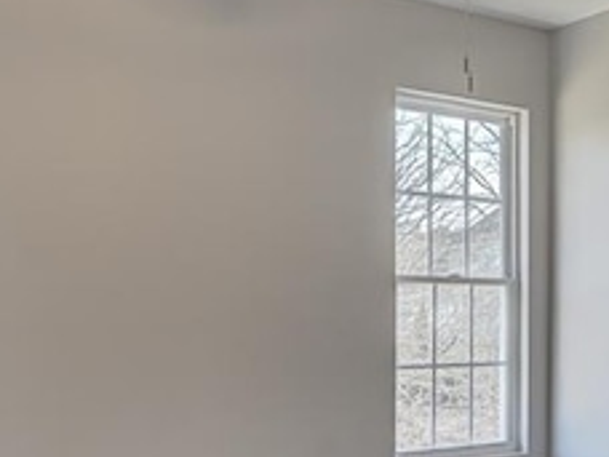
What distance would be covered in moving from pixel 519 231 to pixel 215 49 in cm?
156

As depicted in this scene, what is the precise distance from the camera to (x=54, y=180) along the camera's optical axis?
10.4 ft

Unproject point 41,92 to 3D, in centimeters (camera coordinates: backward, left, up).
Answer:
(-316, 81, 42)

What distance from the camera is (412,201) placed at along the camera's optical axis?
3.93 meters

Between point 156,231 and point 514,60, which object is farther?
point 514,60

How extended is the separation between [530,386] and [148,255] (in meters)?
1.82

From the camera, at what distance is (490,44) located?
4.09 metres

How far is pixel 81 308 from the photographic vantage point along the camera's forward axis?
316cm

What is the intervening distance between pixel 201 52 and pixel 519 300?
5.69 ft

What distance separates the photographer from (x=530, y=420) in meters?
4.09

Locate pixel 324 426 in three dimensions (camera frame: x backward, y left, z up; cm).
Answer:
(-358, -8, -74)

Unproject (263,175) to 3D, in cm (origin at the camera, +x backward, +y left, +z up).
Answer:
(-352, 14, 19)

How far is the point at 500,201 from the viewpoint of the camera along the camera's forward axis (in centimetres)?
420

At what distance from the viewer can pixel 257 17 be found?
356cm

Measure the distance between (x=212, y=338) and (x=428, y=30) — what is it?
5.07ft

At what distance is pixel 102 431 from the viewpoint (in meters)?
3.16

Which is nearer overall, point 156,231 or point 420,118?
point 156,231

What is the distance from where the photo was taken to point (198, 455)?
3.32 m

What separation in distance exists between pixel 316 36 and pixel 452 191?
2.92ft

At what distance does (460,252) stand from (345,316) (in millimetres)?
683
